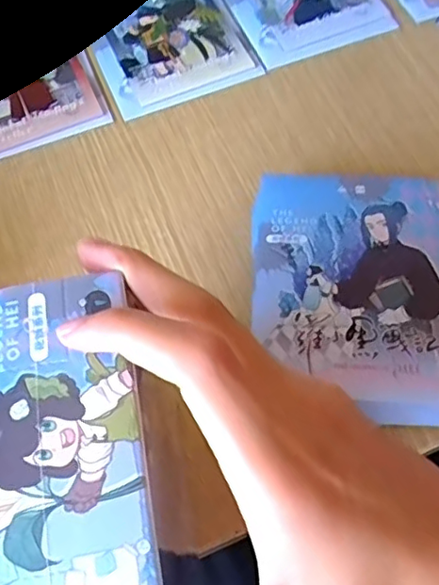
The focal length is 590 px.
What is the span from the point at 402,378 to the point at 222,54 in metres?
0.276

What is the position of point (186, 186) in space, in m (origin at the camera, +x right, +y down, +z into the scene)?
(-0.022, -0.070, 0.399)

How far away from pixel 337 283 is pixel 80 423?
191 millimetres

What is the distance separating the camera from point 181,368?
159 millimetres

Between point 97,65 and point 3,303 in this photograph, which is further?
point 97,65

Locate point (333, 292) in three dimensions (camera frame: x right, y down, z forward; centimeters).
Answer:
(6.2, 0.0, 32.4)

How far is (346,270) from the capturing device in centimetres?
32.9

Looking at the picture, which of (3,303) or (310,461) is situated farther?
(3,303)

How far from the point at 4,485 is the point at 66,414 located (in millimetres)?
25

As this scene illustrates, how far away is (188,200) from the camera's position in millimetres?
395

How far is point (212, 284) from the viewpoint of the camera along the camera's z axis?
366 mm

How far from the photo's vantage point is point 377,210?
1.145ft

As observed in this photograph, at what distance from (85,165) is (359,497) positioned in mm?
315

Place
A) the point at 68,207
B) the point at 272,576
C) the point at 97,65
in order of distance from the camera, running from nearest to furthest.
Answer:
the point at 272,576
the point at 68,207
the point at 97,65

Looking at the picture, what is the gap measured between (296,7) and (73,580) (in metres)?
0.431

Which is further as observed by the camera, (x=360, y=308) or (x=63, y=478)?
(x=360, y=308)

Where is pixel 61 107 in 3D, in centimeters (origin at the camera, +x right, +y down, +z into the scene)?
(-11.1, -13.0, 42.8)

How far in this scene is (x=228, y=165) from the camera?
1.333 feet

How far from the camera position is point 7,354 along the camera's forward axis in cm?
18.4

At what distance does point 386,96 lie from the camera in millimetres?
424

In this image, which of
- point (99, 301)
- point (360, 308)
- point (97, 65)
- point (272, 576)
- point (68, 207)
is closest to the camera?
point (272, 576)

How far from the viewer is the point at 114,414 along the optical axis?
0.176 meters

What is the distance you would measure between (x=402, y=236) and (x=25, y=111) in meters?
0.274
